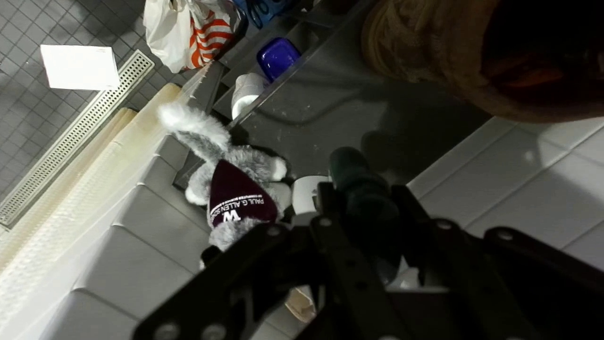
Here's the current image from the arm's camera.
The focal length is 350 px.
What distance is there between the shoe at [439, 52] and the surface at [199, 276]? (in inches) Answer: 8.6
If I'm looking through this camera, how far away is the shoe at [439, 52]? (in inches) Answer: 9.5
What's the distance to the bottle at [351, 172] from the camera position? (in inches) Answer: 6.7
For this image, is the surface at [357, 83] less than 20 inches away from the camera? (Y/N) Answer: Y
